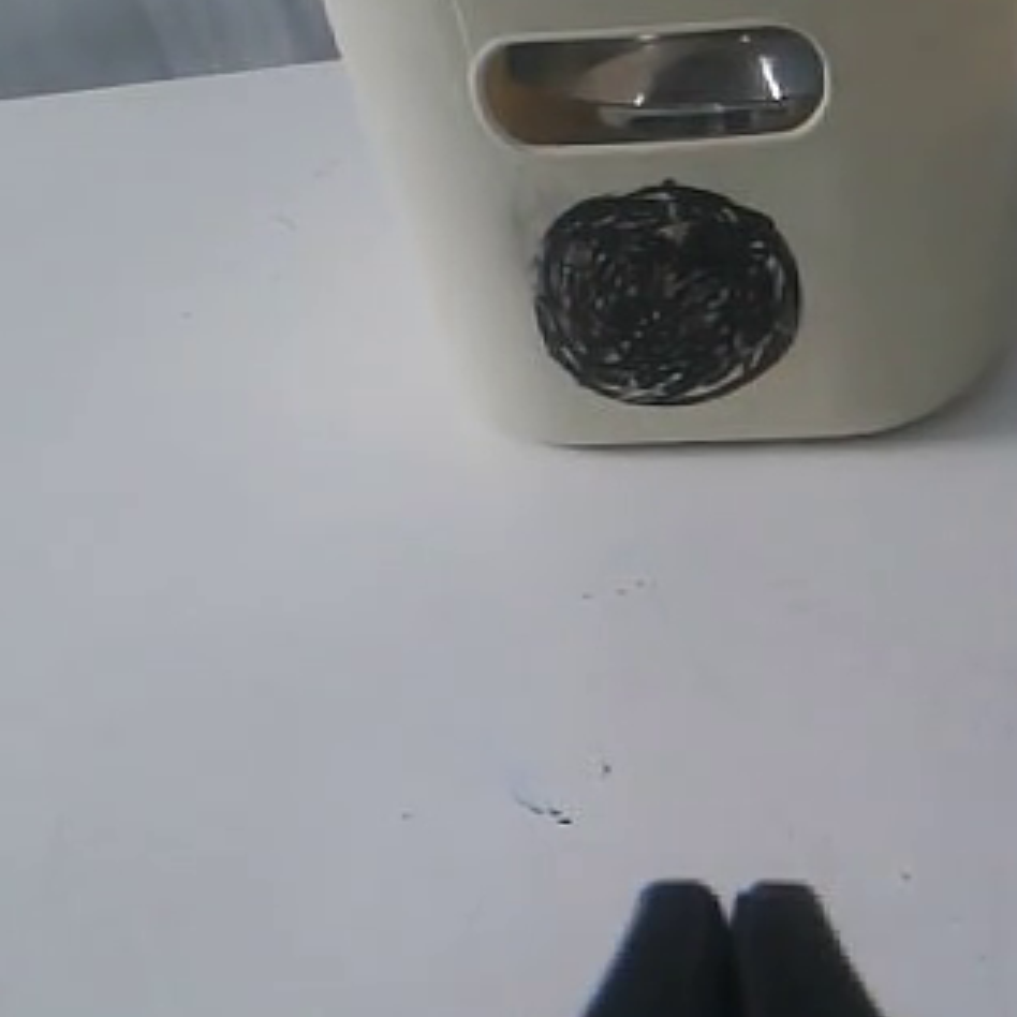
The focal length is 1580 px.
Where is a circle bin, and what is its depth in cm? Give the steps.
Location: (780, 268)
Edges: (381, 159), (1012, 159)
Span in pixels = 1012 - 381 = 631 px
Real span ≈ 15.4 cm
Depth = focal length · real span / span in pixels = 1580 · 15.4 / 631 = 38.6 cm
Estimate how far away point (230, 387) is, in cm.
48.7
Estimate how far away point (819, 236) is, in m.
0.376
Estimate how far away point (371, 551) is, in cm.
41.3
